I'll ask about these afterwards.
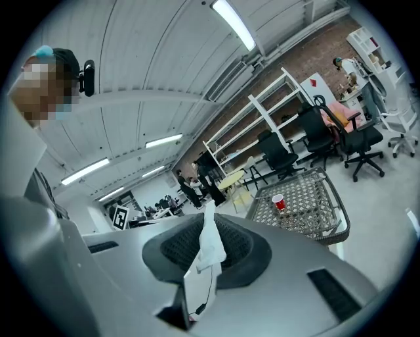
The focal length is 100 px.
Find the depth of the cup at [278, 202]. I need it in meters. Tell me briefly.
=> I'd say 0.51 meters.
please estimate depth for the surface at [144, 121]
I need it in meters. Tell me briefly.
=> Somewhere near 1.99 meters.
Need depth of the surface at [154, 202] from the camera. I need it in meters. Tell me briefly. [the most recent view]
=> Estimated at 5.20 meters.
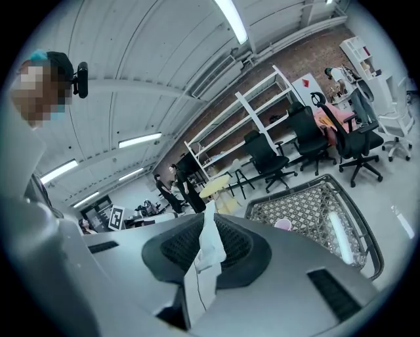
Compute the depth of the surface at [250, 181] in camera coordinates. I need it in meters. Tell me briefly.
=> 2.46 meters, roughly.
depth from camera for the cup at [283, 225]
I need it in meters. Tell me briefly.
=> 0.34 meters or so.
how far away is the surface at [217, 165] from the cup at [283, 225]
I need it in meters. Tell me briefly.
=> Roughly 3.04 meters.
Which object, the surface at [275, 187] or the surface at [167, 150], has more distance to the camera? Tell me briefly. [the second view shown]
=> The farther one is the surface at [167, 150].
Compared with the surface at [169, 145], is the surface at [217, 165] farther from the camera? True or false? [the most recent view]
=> false
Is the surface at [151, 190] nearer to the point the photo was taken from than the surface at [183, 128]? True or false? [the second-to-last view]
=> false
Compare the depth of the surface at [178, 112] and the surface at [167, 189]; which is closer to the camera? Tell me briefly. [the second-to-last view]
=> The surface at [178, 112] is the nearer one.
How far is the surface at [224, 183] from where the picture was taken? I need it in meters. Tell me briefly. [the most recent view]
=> 1.42 meters or so.
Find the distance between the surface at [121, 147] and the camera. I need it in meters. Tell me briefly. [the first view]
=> Roughly 2.15 meters.
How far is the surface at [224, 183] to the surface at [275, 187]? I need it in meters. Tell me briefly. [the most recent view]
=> 1.03 meters
